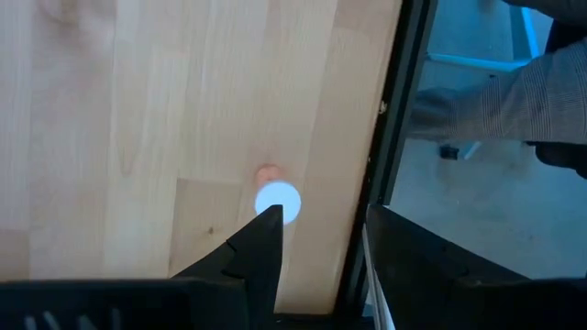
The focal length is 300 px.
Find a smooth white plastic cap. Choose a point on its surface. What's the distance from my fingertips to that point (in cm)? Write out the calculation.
Where the fingertips would meet: at (323, 219), depth ≈ 11.0 cm
Smooth white plastic cap: at (278, 192), depth ≈ 16.6 cm
Forward = object depth - fingertip depth = 16.6 - 11.0 = 5.6 cm
Right of the fingertips ≈ -2.0 cm
Down from the fingertips ≈ -0.5 cm
Straight-line distance = √(forward² + right² + down²) = √(5.6² + (-2.0)² + (-0.5)²) = 6.0 cm
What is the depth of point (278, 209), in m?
0.100
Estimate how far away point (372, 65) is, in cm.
22.3
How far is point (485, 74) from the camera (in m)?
1.066
